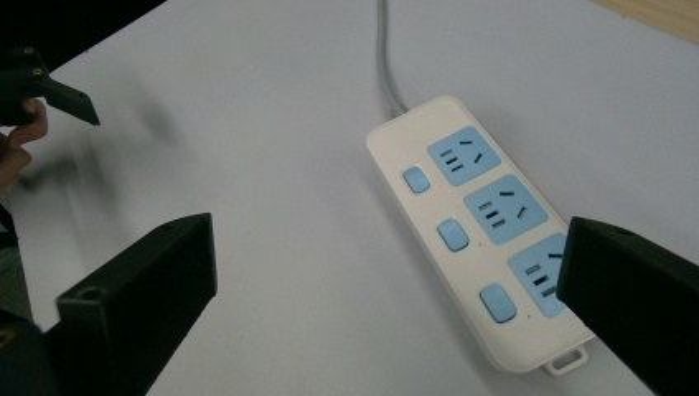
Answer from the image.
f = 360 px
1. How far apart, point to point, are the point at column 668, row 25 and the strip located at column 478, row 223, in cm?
About 22.2 cm, straight-line.
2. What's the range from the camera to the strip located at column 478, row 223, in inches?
Estimated at 7.9 in.
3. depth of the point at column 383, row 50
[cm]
31.4 cm, roughly.
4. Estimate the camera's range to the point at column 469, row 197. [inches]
Somewhere near 8.2 in.
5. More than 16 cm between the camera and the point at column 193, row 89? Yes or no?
yes
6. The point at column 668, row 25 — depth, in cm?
26.1 cm or so.
